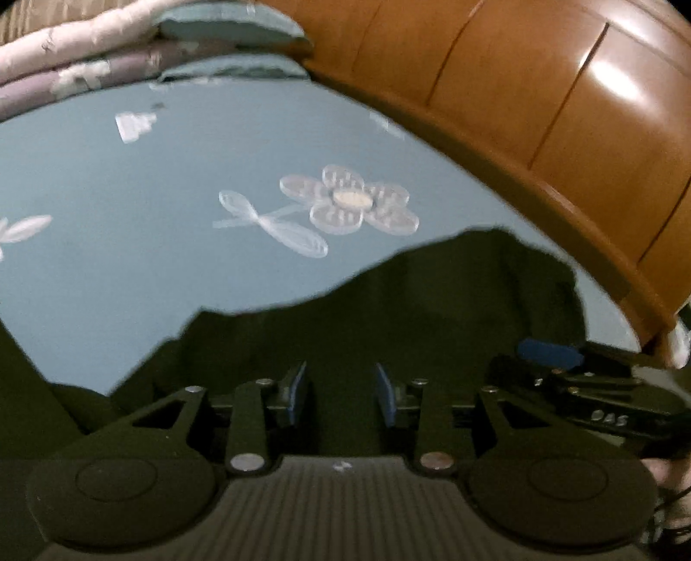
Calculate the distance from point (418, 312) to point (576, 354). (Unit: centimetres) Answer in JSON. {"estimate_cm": 13.1}
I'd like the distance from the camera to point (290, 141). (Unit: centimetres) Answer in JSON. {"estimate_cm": 44.1}
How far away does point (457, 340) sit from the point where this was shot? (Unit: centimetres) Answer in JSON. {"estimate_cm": 21.4}
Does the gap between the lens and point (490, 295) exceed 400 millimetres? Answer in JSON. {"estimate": false}
